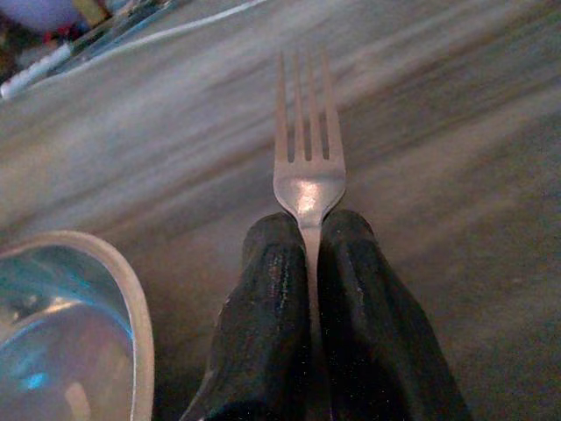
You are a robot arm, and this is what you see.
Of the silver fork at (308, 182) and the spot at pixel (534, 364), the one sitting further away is the silver fork at (308, 182).
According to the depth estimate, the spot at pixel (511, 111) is 12.5 cm from the camera.
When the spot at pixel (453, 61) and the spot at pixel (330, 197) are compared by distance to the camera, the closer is the spot at pixel (330, 197).
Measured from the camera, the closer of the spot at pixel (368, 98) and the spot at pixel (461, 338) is the spot at pixel (461, 338).
